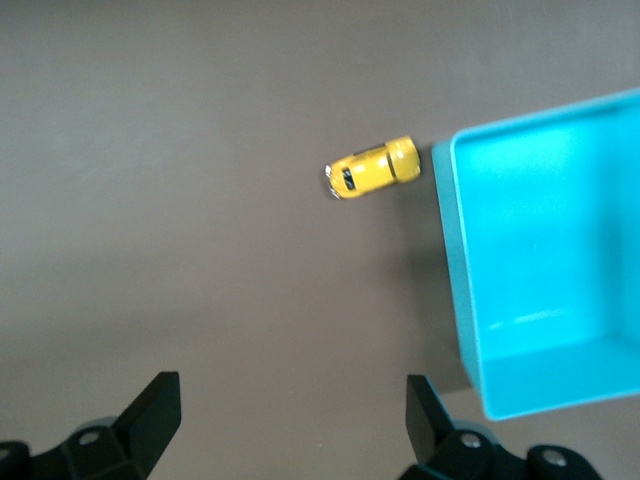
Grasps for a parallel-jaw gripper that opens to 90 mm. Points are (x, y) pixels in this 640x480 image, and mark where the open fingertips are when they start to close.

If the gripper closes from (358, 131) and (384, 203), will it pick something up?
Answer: Yes

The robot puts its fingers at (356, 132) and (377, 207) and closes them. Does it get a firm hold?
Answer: Yes

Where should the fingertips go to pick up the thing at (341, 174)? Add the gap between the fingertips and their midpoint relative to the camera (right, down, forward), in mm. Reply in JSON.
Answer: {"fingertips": [[363, 142], [380, 194]], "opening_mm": 64, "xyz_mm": [58, -85, 452]}

